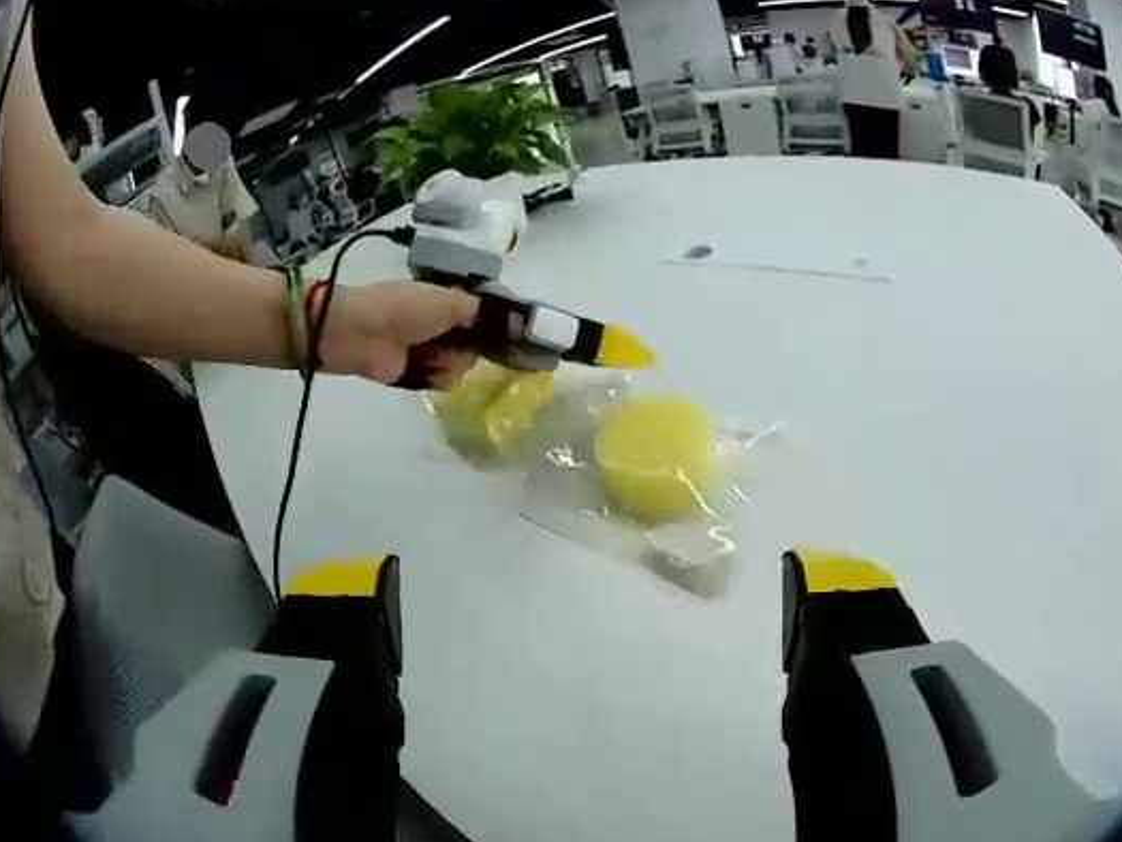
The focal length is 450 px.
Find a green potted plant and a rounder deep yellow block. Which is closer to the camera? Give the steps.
Green potted plant: pixel (481, 133), depth ~ 70.9 cm
Rounder deep yellow block: pixel (657, 445), depth ~ 26.7 cm
Depths: 26.7 < 70.9
Answer: rounder deep yellow block
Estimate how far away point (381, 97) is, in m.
4.71
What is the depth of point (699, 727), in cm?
15.6
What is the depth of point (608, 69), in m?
4.83
